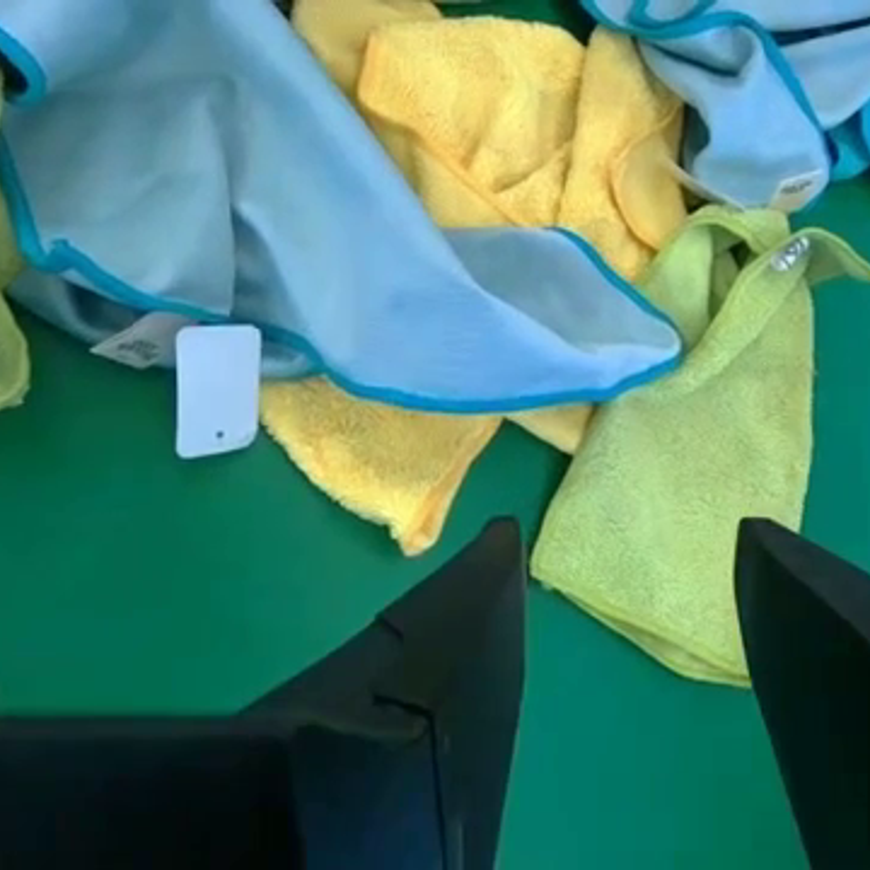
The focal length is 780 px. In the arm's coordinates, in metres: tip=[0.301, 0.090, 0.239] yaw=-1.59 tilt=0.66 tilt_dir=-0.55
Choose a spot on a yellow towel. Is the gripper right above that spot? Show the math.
Yellow towel: pixel (523, 119)
Where the gripper would land: (365, 583)
Error right in the picture ≈ 0.060 m
Error up in the picture ≈ 0.221 m
Picture right, in the arm's axes = (cos(yaw), sin(yaw)) = (cos(-1.59), sin(-1.59)) = (-0.019, -1.000)
Picture up, in the arm's axes = (-sin(yaw), cos(yaw)) = (1.000, -0.019)
Move = error right · picture right + error up · picture up = 0.060 · (-0.019, -1.000) + 0.221 · (1.000, -0.019) = (0.220, -0.064) m
Goal = tip + move = (0.301, 0.090) + (0.220, -0.064) = (0.521, 0.026) m
Distance to move = √(0.220² + (-0.064)²) = 0.229 m
Lined up (within 0.02 m)? 0.229 ≥ 0.02, so no
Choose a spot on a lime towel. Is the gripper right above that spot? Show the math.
Lime towel: pixel (689, 462)
Where the gripper would land: (365, 583)
Error right in the picture ≈ 0.156 m
Error up in the picture ≈ 0.062 m
Picture right, in the arm's axes = (cos(yaw), sin(yaw)) = (cos(-1.59), sin(-1.59)) = (-0.019, -1.000)
Picture up, in the arm's axes = (-sin(yaw), cos(yaw)) = (1.000, -0.019)
Move = error right · picture right + error up · picture up = 0.156 · (-0.019, -1.000) + 0.062 · (1.000, -0.019) = (0.059, -0.157) m
Goal = tip + move = (0.301, 0.090) + (0.059, -0.157) = (0.360, -0.067) m
Distance to move = √(0.059² + (-0.157)²) = 0.168 m
Lined up (within 0.02 m)? 0.168 ≥ 0.02, so no
